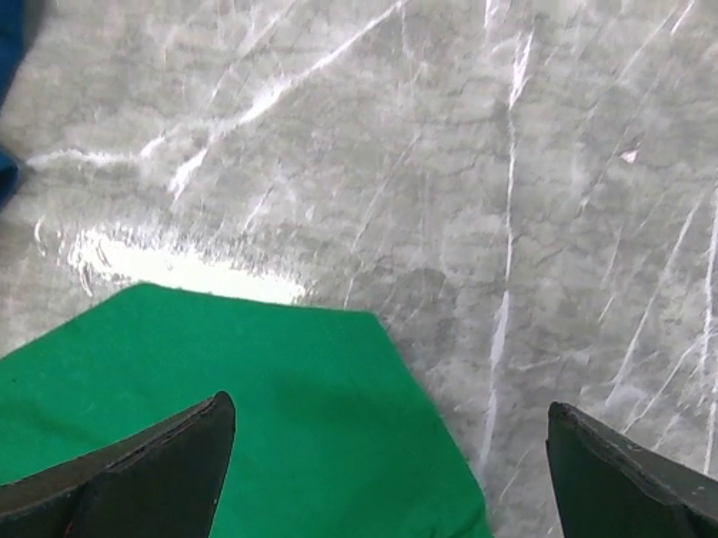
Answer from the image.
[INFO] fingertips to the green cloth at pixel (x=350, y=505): 100 millimetres.
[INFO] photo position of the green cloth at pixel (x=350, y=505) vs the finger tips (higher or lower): Lower.
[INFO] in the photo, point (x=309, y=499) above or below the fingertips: Below.
